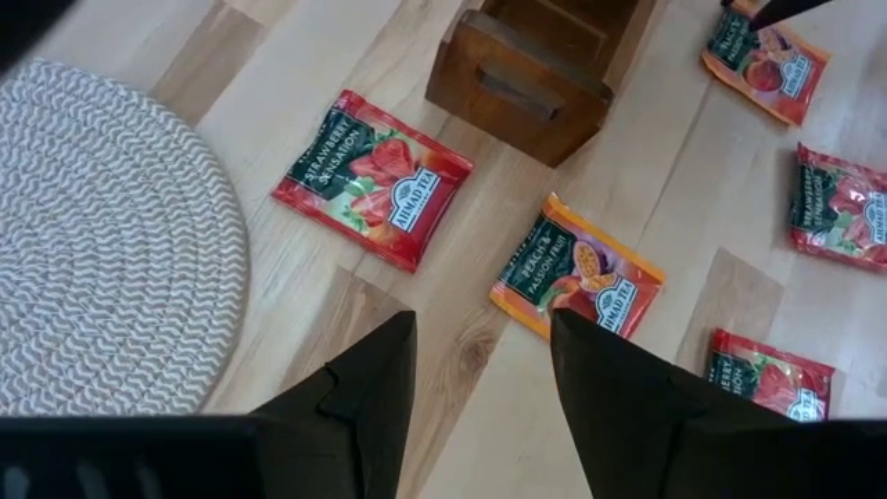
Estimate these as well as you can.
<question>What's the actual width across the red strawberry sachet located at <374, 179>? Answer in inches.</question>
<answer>2.8in</answer>
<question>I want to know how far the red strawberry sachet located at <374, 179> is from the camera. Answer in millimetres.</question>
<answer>215mm</answer>
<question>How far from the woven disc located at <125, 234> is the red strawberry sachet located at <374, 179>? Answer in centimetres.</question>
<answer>10.9cm</answer>
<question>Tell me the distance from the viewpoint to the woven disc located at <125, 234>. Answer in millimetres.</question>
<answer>188mm</answer>
